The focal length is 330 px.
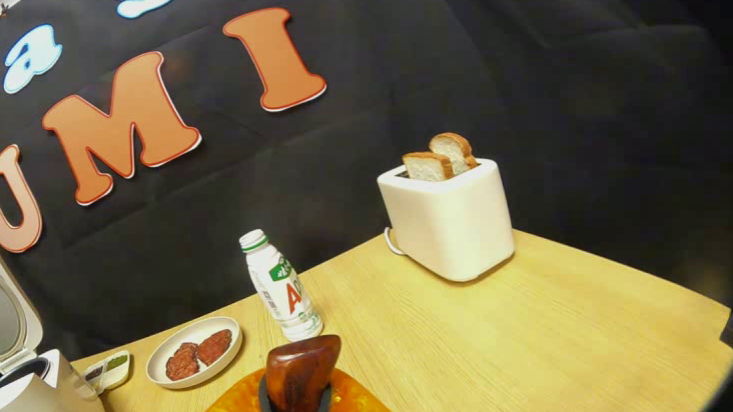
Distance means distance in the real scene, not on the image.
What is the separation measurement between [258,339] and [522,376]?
0.407 metres

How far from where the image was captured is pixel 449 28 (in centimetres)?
80.9

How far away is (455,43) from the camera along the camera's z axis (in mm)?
822

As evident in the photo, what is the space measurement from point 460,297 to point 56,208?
0.921 metres

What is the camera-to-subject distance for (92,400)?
0.271 meters

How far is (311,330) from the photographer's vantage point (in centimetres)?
41.6

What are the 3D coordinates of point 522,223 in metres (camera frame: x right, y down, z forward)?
(0.512, 0.055, 0.964)

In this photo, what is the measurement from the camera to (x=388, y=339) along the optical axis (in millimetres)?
371

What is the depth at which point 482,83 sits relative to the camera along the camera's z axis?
2.831ft

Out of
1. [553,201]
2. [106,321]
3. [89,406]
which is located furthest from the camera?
[553,201]

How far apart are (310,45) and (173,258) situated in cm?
69.5

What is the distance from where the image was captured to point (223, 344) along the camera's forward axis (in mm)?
451

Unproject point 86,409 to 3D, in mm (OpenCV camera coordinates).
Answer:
(-368, 328, 228)

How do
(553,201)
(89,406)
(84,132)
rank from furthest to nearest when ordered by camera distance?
(553,201) → (84,132) → (89,406)

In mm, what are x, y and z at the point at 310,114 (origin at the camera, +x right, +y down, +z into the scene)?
(-124, -250, 736)

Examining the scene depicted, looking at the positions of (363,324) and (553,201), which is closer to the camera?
(363,324)

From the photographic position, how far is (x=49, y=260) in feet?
1.770

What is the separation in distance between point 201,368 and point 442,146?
0.544m

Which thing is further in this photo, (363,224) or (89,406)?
(363,224)

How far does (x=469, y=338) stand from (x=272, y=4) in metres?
0.893

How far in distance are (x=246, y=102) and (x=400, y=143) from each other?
395 millimetres

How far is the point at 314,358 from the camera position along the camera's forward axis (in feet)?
0.343
